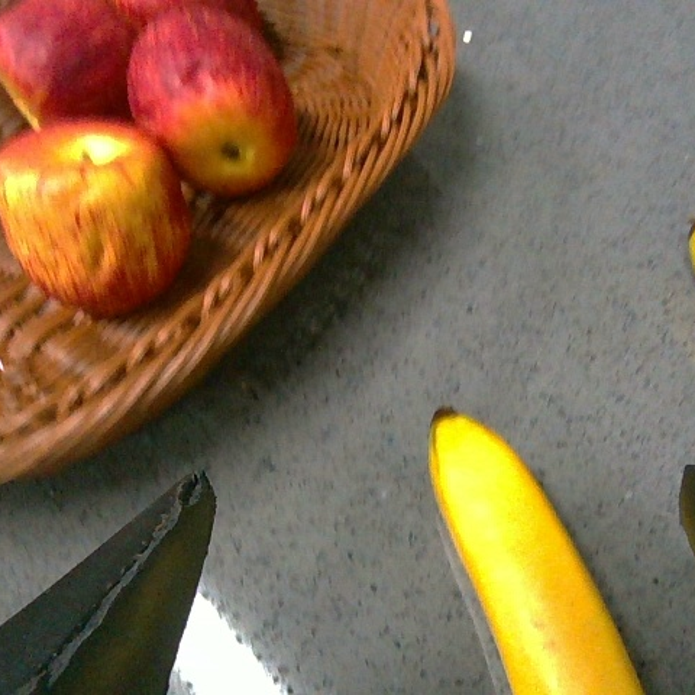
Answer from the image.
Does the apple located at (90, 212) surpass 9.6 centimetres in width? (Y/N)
N
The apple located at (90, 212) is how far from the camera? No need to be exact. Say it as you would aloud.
Twenty centimetres
